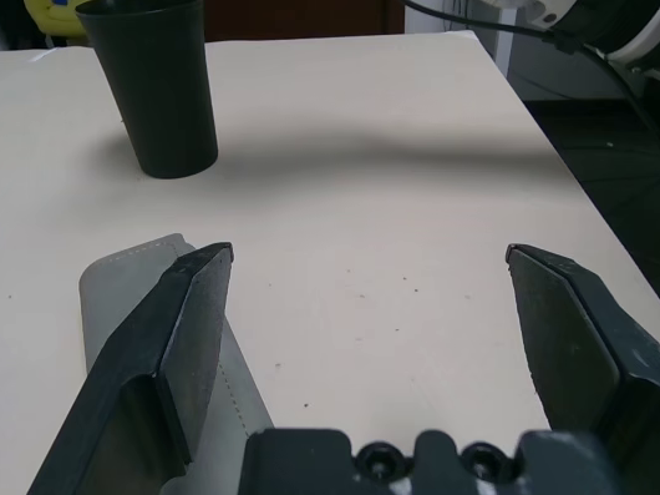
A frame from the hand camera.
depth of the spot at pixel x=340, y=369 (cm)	21.5
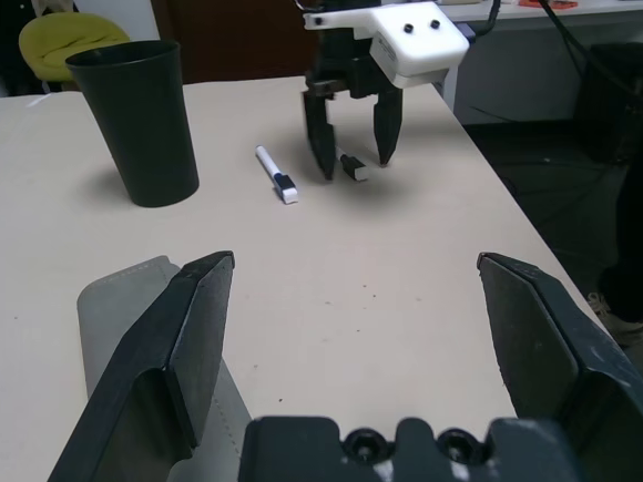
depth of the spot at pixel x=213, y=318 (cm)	11.1
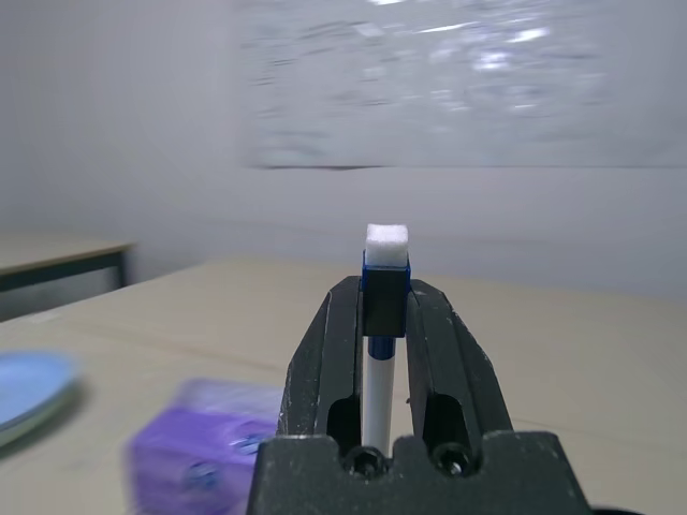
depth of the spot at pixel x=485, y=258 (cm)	126.8
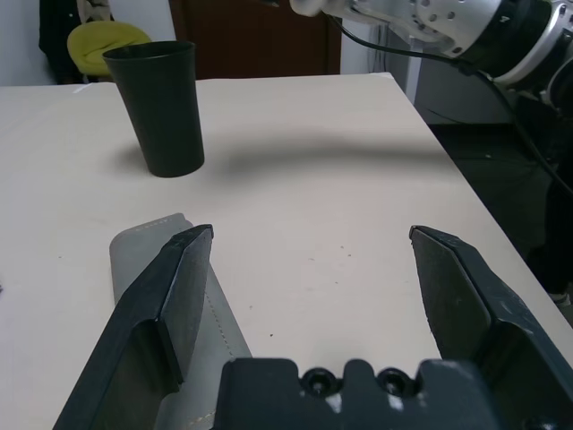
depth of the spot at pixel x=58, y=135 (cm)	47.3
